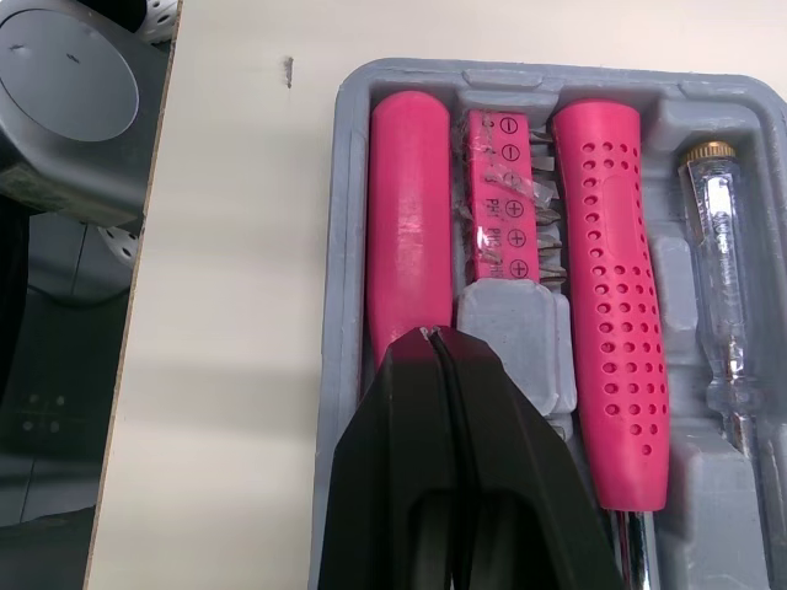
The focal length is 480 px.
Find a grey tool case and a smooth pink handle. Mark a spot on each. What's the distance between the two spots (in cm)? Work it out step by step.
Grey tool case: pixel (708, 521), depth: about 10.3 cm
Smooth pink handle: pixel (619, 350), depth: about 10.8 cm
Offset in the image plane: about 4.0 cm
Depth offset = 10.8 - 10.3 = 0.5 cm
Straight-line distance = sqrt(offset in the image plane^2 + depth offset^2) = sqrt(4.0^2 + 0.5^2) = 4.0 cm
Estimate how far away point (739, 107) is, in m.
0.12
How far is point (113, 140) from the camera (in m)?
0.22
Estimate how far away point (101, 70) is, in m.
0.21
